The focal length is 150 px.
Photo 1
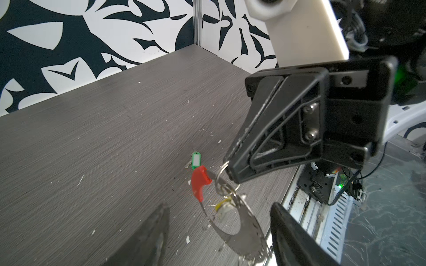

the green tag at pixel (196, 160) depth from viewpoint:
39 centimetres
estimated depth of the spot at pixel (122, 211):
31 centimetres
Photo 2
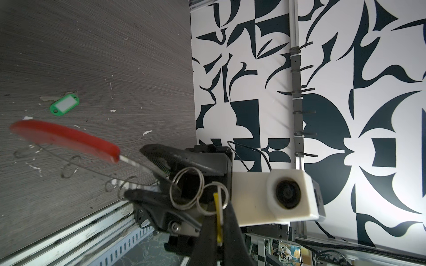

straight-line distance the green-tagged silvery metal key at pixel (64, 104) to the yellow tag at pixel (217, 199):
36 centimetres
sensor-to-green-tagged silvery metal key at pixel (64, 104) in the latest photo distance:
28 centimetres
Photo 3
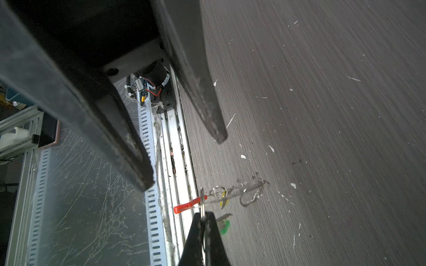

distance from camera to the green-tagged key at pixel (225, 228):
30 centimetres
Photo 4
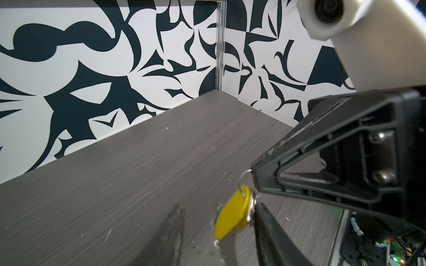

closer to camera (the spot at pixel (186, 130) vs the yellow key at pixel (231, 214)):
the yellow key at pixel (231, 214)
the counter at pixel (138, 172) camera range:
46 centimetres
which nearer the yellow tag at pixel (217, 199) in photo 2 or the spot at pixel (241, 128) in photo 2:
the yellow tag at pixel (217, 199) in photo 2
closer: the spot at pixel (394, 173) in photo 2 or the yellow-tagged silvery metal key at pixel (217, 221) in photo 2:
the yellow-tagged silvery metal key at pixel (217, 221) in photo 2
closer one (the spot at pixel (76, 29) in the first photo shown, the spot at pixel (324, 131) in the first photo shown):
the spot at pixel (324, 131) in the first photo shown
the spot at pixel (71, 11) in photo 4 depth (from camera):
40 centimetres
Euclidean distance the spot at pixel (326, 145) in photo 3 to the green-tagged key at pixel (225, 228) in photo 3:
25 centimetres
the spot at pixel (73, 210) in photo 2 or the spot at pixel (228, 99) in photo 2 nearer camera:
the spot at pixel (73, 210) in photo 2
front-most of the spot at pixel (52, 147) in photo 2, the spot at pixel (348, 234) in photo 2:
the spot at pixel (52, 147) in photo 2
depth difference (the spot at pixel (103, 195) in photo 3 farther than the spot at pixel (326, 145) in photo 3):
10 centimetres
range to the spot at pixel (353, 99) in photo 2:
53 centimetres
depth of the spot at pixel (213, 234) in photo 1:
30 centimetres
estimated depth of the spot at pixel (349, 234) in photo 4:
34 centimetres
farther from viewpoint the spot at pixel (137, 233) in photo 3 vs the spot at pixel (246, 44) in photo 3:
the spot at pixel (246, 44) in photo 3
